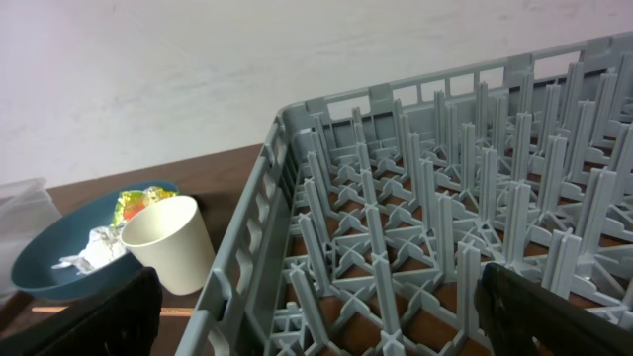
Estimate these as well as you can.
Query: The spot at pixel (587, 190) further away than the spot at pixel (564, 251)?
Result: Yes
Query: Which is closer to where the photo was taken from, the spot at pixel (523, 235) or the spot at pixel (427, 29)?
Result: spot at pixel (523, 235)
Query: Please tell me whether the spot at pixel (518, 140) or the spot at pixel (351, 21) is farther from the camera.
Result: spot at pixel (351, 21)
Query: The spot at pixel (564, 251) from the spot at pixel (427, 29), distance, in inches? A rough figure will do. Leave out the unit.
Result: 17
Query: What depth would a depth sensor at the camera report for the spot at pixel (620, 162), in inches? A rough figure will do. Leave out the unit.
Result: 11
